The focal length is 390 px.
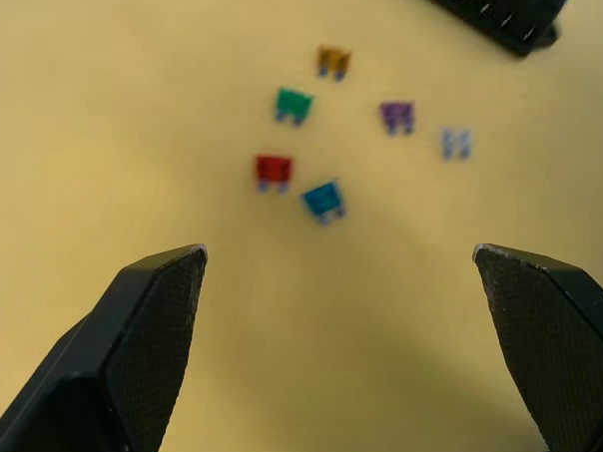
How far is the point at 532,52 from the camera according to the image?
0.25m

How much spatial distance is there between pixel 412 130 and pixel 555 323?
16.2 cm

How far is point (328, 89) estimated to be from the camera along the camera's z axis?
8.46 inches

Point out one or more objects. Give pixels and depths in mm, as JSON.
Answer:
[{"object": "fuses", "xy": [295, 103], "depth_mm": 203}]

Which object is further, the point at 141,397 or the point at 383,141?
the point at 383,141

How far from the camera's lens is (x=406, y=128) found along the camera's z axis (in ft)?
0.70

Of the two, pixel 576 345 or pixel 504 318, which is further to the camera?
pixel 504 318

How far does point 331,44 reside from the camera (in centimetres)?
22.4

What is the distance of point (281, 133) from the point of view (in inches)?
7.97

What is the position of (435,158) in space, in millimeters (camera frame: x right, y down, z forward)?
(73, -38, 211)

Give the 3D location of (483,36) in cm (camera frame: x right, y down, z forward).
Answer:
(11.8, -12.4, 24.8)

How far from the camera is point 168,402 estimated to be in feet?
0.24

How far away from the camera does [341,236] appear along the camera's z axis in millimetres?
189

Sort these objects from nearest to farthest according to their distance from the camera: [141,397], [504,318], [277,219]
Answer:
1. [141,397]
2. [504,318]
3. [277,219]

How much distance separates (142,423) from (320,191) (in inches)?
5.64

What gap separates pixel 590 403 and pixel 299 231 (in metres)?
0.14

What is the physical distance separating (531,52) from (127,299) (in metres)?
0.29

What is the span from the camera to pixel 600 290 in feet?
0.23
